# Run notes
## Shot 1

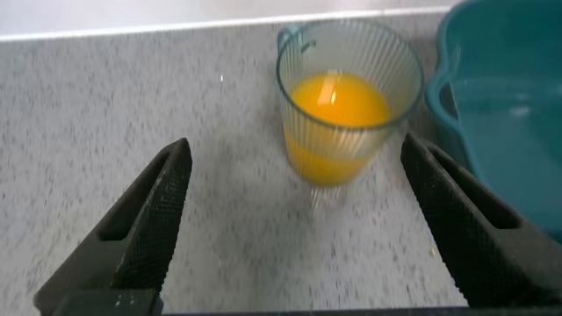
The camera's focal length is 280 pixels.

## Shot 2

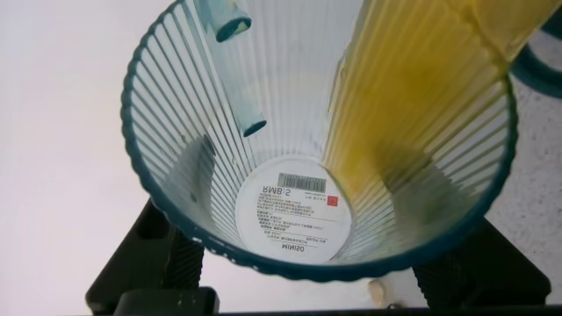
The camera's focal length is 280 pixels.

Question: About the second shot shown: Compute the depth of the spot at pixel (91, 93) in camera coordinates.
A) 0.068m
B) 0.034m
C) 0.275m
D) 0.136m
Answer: C) 0.275m

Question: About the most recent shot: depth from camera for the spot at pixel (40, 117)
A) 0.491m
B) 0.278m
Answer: B) 0.278m

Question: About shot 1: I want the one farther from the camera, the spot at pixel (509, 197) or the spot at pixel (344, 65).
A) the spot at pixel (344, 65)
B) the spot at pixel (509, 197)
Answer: B) the spot at pixel (509, 197)

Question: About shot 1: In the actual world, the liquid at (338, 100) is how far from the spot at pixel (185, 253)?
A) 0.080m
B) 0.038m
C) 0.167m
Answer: C) 0.167m

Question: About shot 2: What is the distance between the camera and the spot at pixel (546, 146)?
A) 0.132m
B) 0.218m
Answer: B) 0.218m

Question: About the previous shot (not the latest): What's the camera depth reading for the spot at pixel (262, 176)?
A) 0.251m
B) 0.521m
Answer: A) 0.251m

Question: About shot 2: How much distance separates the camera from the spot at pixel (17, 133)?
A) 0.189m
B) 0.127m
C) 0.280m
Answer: C) 0.280m

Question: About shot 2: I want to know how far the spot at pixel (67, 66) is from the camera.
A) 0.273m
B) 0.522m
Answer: A) 0.273m

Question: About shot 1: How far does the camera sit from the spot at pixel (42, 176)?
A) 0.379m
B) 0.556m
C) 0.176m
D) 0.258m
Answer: D) 0.258m

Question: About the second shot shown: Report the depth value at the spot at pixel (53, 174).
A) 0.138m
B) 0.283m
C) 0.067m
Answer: B) 0.283m

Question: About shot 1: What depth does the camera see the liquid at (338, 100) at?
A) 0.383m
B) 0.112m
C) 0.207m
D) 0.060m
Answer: C) 0.207m

